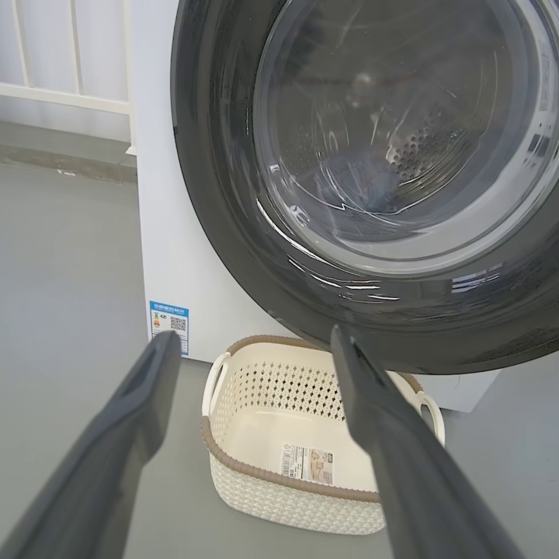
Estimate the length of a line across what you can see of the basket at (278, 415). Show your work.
Physical span ≈ 24.2 cm
Edge pixels: (259, 336), (305, 528)
Span in the image = √((305 - 259)² + (528 - 336)²) = 197 px
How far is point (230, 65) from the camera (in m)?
0.39
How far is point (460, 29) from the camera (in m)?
0.36
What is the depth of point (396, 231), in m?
0.47
